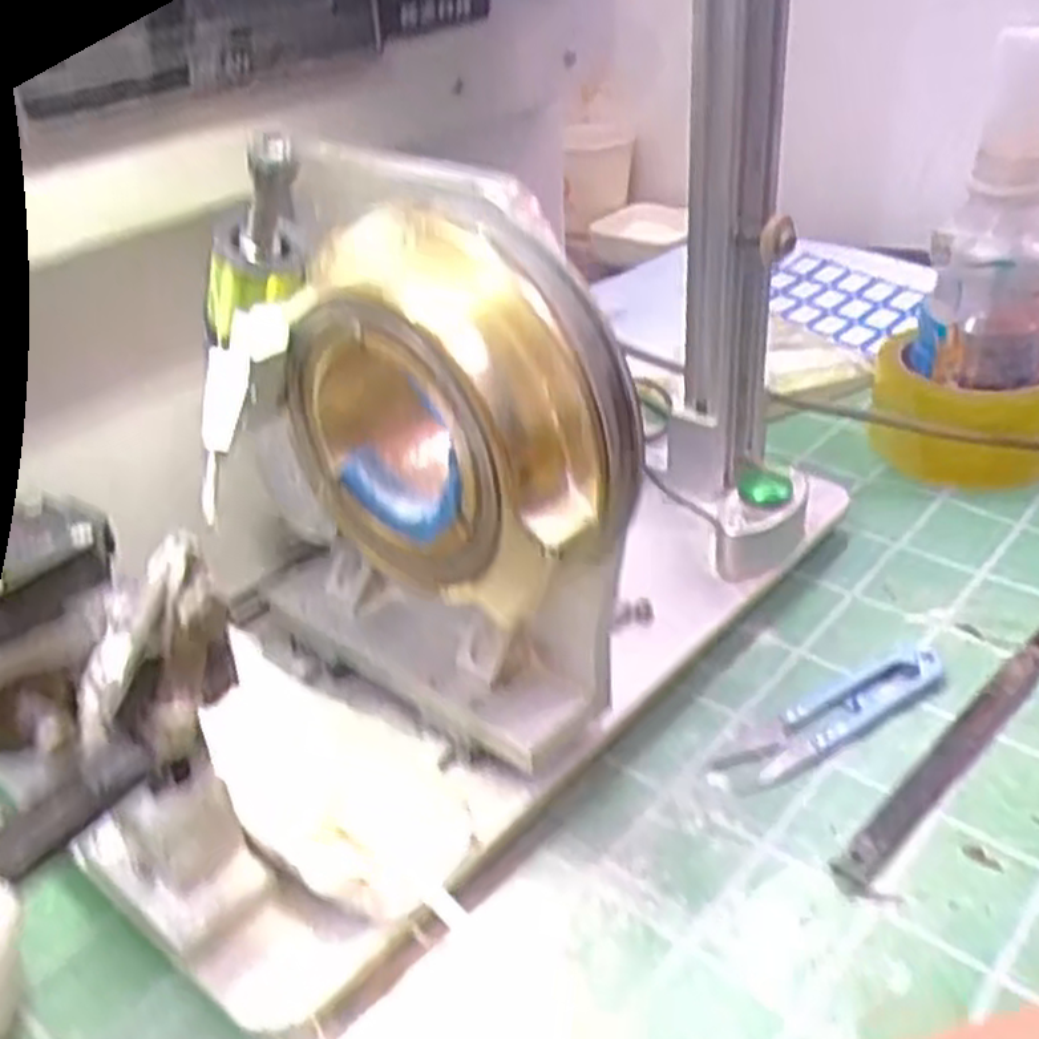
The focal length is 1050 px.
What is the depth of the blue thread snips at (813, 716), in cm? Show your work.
Opposite edges: (716, 785), (940, 658)
True size ≈ 9.7 cm
Size in pixels = √((940 − 716)² + (785 − 658)²) = 257 px
Depth = focal length × true size ÷ size in pixels = 1050 × 9.7 ÷ 257 = 39.6 cm
